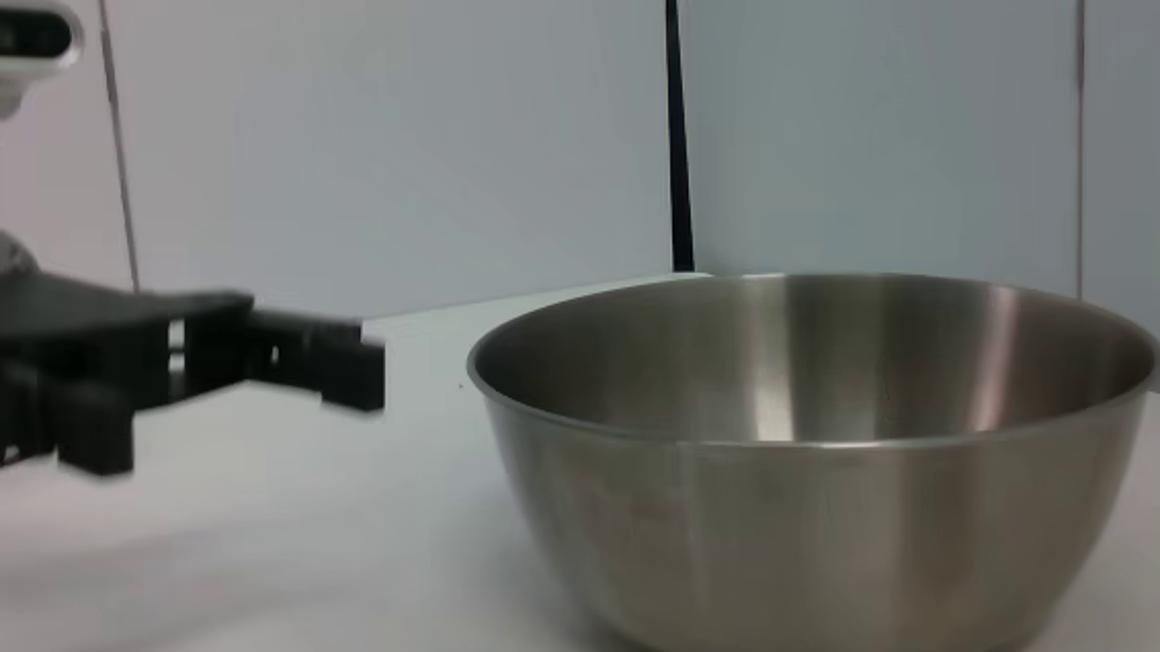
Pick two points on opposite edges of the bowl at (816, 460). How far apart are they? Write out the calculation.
Physical size: about 18.4 cm
Edge pixels: (511, 480), (1122, 480)
Apparent size = 1122 - 511 = 611 px
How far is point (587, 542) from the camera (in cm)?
37.1
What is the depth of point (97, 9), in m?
0.787
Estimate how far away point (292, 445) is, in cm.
64.5
